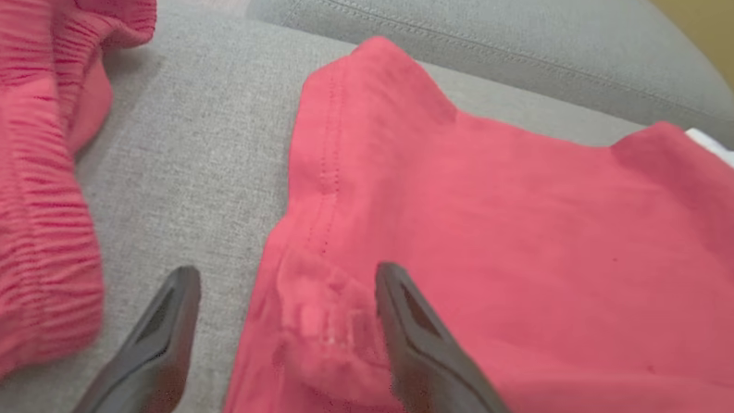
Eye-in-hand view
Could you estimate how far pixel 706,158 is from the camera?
22.0 centimeters
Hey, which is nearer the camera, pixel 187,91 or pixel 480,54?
Pixel 187,91
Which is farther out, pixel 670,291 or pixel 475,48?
Pixel 475,48
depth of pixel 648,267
18.8 centimeters
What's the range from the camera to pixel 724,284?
19.4 centimeters
